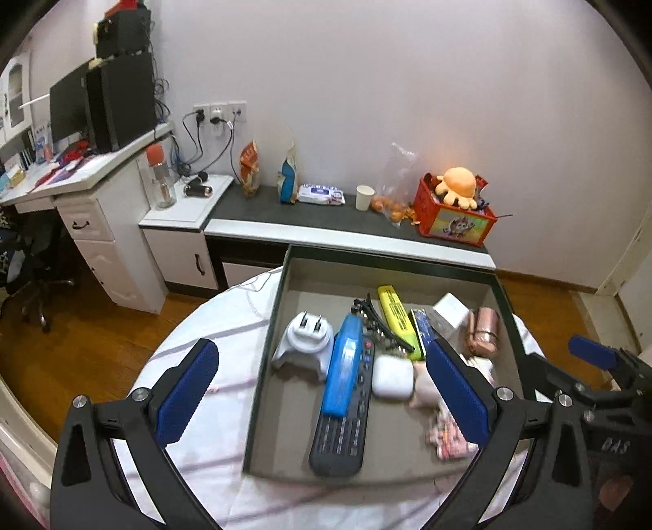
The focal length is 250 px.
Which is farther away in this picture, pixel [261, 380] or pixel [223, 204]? pixel [223, 204]
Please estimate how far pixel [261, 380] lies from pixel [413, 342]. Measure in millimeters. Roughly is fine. 162 millimeters
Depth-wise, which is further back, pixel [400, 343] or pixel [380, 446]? pixel [400, 343]
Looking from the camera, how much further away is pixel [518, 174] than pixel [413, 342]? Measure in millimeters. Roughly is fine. 648 millimeters
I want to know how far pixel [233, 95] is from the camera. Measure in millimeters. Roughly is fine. 792 millimeters
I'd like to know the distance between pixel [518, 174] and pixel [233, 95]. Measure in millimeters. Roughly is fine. 1359 millimeters
